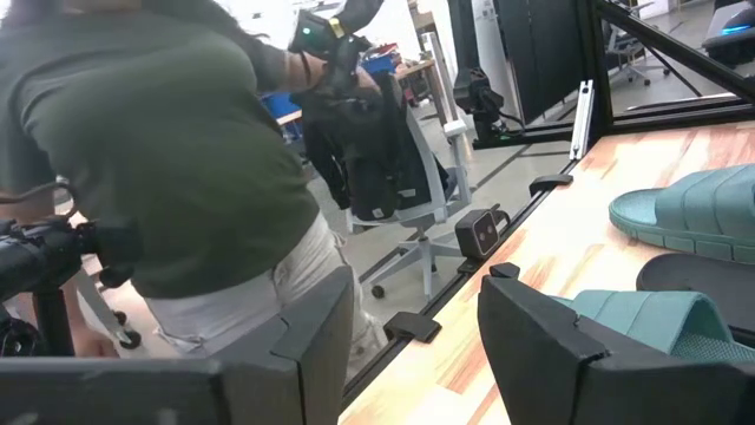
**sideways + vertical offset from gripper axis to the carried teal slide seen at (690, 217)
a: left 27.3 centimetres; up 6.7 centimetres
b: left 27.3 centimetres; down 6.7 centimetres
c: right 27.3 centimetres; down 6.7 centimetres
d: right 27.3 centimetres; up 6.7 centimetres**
c

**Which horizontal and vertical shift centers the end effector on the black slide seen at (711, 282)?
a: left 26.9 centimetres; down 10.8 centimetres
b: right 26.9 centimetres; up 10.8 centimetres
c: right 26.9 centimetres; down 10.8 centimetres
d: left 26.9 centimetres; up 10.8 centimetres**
c

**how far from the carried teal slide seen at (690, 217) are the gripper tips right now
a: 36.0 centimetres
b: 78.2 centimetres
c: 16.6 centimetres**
a

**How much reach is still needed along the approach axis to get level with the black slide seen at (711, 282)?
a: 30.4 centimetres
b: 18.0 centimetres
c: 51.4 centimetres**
b

